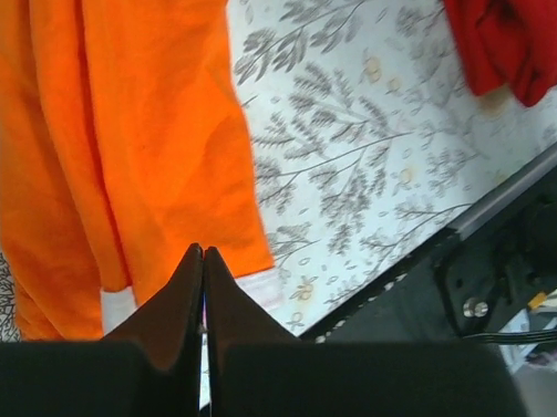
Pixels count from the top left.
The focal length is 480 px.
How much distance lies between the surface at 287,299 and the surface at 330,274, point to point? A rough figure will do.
It's about 31 millimeters.
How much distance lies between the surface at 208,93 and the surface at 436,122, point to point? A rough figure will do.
It's about 166 millimeters.
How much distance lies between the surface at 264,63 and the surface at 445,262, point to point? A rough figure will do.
It's about 176 millimeters.
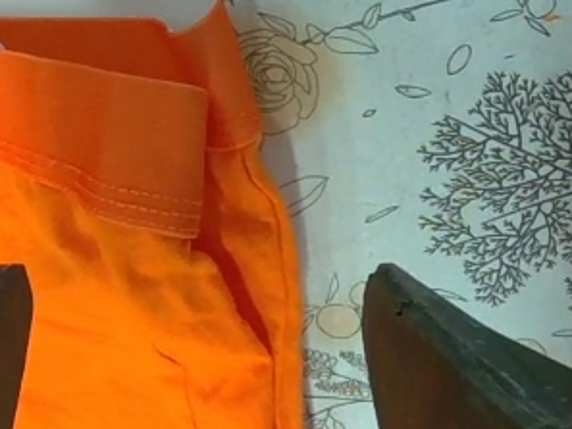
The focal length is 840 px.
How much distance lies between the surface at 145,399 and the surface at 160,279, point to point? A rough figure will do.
It's about 44 millimeters.
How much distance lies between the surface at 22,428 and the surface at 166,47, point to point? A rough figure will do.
It's about 121 millimeters.
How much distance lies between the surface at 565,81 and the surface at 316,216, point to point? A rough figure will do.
It's about 65 millimeters.
